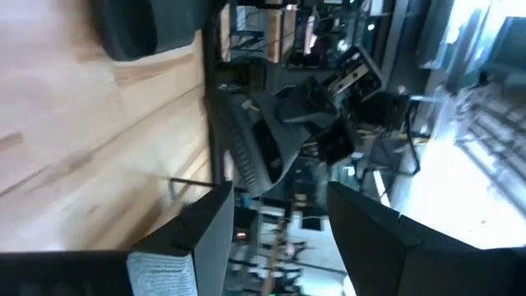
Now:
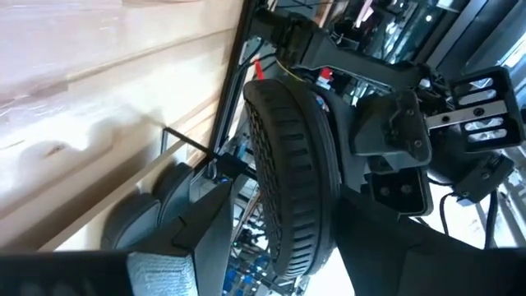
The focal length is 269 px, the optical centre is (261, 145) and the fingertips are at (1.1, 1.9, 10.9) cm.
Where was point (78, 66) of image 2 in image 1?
[98, 138]
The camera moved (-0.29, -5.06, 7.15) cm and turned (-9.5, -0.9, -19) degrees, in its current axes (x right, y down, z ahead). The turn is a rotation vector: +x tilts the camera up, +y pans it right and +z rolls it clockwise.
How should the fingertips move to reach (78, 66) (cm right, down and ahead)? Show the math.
Match in image 1: (98, 138)
Lens distortion: small
Corrected for the turn = (98, 138) rotated by (9.5, 0.9, 19) degrees = (117, 40)
Shift in x = 117 - 78 = 39 px
Pixels from centre = 117 - 261 = -144 px
Depth = (focal length × move right - pixels from centre × move ahead) / shift = (269 × (-0.29) - (-144) × 7.15) / 39 = (-78.01 - (-1029.6)) / 39 = 951.59 / 39 = 24.4 cm
Right of the camera ≈ -16.8 cm
Down from the camera ≈ -7.3 cm
From the fingertips = (right, down, depth) - fingertips = (-16.8, -7.3, 24.4) - (1.1, 1.9, 10.9) = (-17.9, -9.2, 13.5) cm
If I closed now, would that point be between the fingertips? no
